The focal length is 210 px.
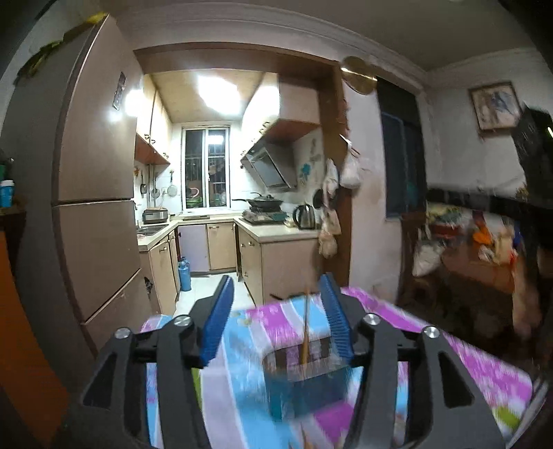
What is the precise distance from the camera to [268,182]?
2.605 metres

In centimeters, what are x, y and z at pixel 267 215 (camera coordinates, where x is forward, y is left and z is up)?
(208.7, 9.7, 13.1)

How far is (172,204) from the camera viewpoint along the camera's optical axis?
9.765 feet

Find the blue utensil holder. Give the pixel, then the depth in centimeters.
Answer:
[303,383], 22.9 centimeters

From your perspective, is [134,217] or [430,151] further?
[430,151]

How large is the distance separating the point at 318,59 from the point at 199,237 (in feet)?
8.143

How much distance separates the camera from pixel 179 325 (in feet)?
0.229

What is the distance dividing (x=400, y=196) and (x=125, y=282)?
2.057m

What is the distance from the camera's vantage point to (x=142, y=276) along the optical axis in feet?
2.992

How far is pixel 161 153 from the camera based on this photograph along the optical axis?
2221 mm

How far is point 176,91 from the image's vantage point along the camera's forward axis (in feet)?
5.999

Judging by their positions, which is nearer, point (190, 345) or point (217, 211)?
point (190, 345)

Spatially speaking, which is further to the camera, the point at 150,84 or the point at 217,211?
the point at 217,211

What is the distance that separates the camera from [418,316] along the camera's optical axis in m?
1.520

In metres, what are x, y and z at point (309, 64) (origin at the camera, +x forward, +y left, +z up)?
(1.211, -0.233, 1.219)

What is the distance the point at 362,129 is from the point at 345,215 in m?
0.655

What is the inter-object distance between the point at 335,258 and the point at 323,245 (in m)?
0.166

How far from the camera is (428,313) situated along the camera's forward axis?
129.5 cm
